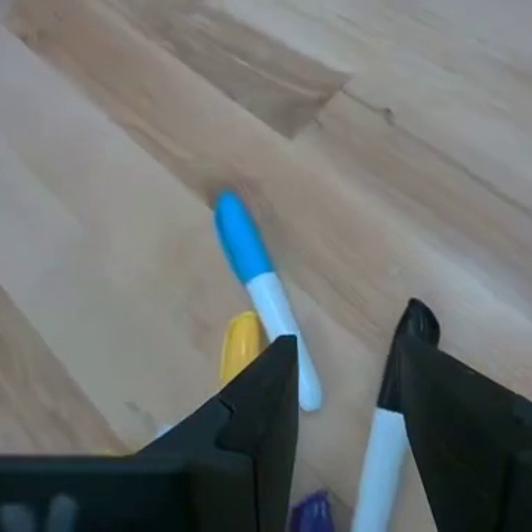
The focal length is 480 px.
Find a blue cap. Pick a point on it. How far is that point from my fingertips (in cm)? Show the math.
Where the fingertips would meet: at (347, 349), depth: about 10.9 cm
Blue cap: at (238, 235), depth: about 18.2 cm
Forward = object depth - fingertip depth = 18.2 - 10.9 = 7.3 cm
Right of the fingertips: about -3.4 cm
Down from the fingertips: about -3.1 cm
Distance = sqrt(forward^2 + right^2 + down^2) = sqrt(7.3^2 + (-3.4)^2 + (-3.1)^2) = 8.6 cm
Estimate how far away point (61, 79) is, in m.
0.241
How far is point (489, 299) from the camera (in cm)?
16.8
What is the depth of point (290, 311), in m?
0.175
